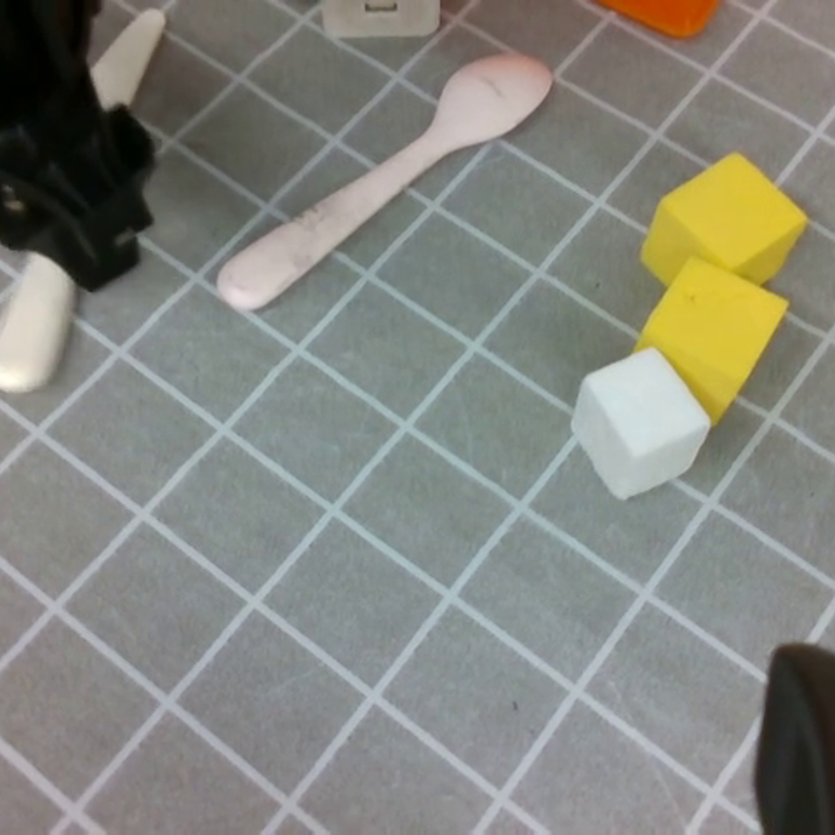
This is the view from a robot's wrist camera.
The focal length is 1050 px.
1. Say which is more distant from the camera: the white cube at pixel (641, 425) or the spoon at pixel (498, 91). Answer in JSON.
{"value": "spoon"}
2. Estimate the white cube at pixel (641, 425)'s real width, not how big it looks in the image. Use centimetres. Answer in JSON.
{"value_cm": 4.1}
